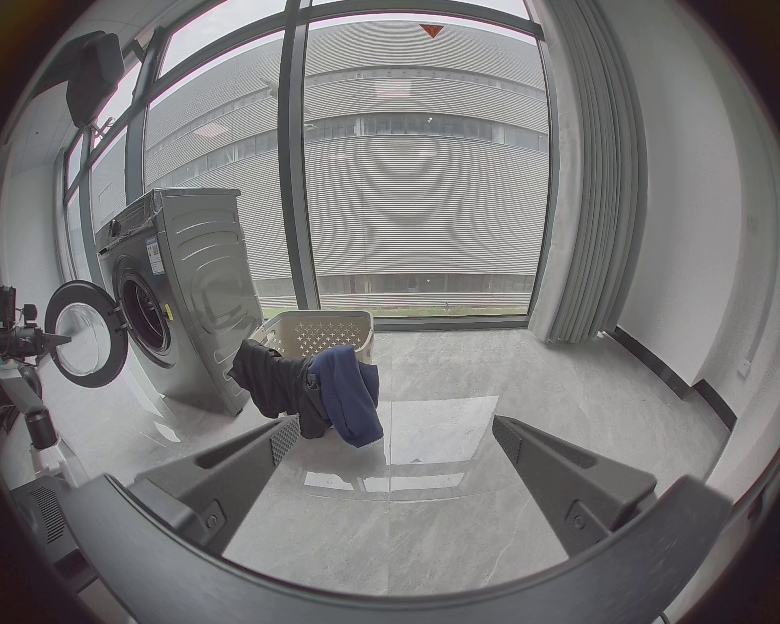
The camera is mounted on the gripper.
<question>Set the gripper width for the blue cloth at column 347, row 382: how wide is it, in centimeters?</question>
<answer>About 15.9 cm, judging by the image.</answer>
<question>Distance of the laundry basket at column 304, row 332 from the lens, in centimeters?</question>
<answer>Looks like 78.1 cm.</answer>
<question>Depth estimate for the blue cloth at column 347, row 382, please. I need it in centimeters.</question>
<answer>Roughly 50.7 cm from the viewpoint.</answer>
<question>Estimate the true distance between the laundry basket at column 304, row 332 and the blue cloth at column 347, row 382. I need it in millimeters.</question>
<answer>Around 366 mm, point to point.</answer>
